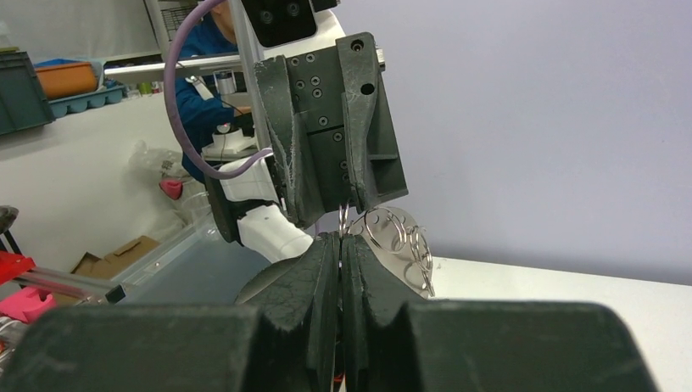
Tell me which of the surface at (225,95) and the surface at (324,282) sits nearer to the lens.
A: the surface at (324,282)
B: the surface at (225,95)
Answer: A
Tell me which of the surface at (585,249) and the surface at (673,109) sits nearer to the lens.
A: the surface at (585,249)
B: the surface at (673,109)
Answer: B
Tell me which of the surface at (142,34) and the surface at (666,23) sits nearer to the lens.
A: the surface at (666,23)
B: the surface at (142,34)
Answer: A
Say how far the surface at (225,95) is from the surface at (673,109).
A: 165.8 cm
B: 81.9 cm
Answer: B
